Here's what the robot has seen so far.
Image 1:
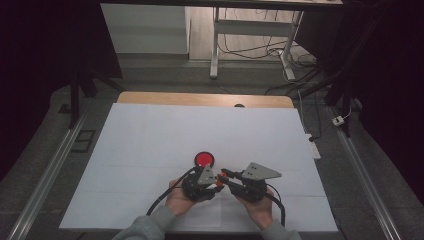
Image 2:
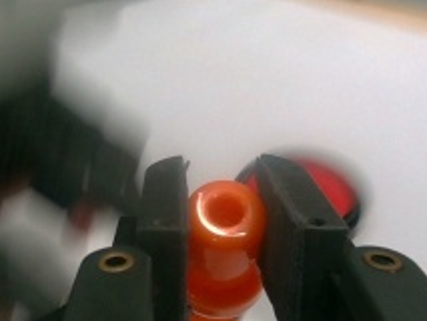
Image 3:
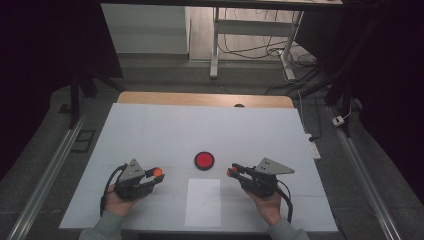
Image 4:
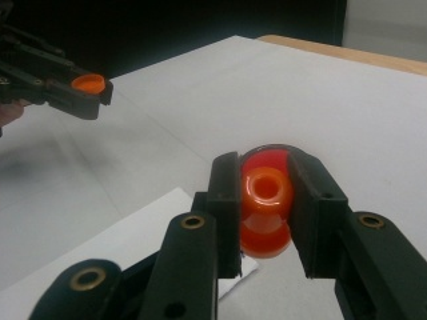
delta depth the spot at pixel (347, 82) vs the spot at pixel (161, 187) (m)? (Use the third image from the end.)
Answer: 0.274m
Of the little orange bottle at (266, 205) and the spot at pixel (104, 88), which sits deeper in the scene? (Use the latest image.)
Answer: the spot at pixel (104, 88)
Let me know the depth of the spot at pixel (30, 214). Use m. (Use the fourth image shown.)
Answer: 0.265m
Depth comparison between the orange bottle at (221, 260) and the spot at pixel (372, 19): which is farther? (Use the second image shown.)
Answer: the spot at pixel (372, 19)
